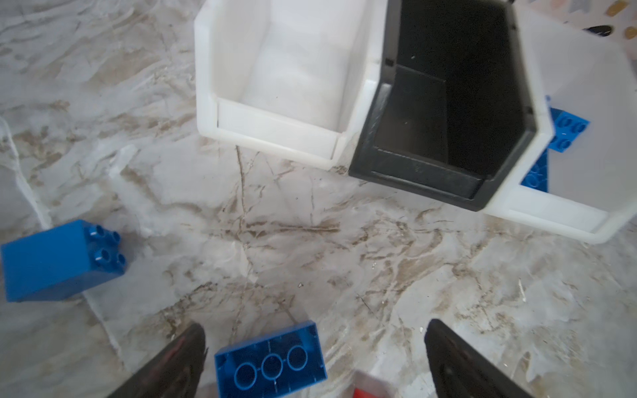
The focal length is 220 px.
If a horizontal line swept up the image from its bottom edge, which would it touch first, the blue cube lego at x=61, y=260 or the upside-down blue lego at x=270, y=360?
Options: the upside-down blue lego | the blue cube lego
the upside-down blue lego
Which side of the blue cube lego at x=61, y=260 would I tap, right or left as seen in the image, to move it farther from the upside-down blue lego at x=270, y=360?
Options: left | right
right
Along the image's horizontal, which way should someone push the blue cube lego at x=61, y=260 to move it toward the upside-down blue lego at x=270, y=360, right or left?
Options: left | right
right
